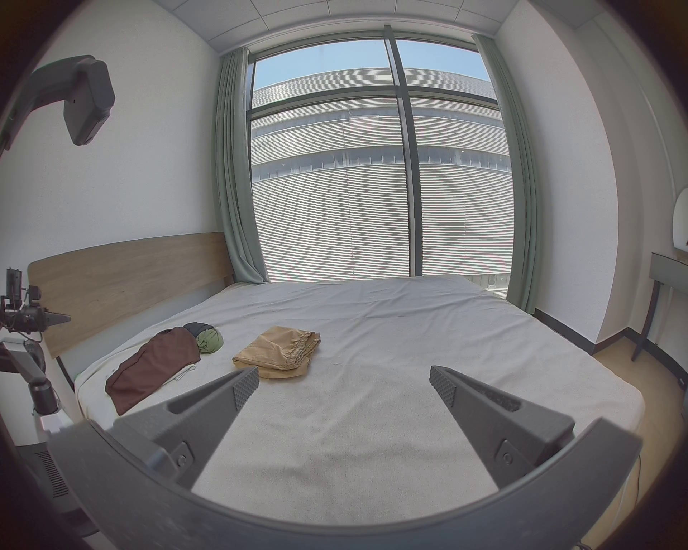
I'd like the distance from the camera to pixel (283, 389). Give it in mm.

About 430 mm

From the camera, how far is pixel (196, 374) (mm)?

About 460 mm

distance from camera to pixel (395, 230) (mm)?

About 1496 mm

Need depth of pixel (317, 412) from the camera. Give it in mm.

About 357 mm

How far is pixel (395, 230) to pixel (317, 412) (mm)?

About 1414 mm

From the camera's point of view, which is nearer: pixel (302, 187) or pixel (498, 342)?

Pixel (498, 342)

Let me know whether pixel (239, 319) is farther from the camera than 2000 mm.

No

